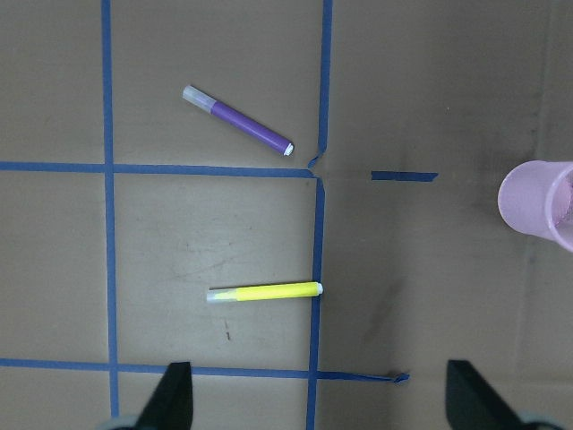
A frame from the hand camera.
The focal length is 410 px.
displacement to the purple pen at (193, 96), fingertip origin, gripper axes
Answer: Left 0.116 meters, up 0.157 meters, forward 0.309 meters.
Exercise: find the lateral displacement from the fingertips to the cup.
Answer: Right 0.219 meters.
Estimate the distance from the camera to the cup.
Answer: Roughly 0.388 meters.
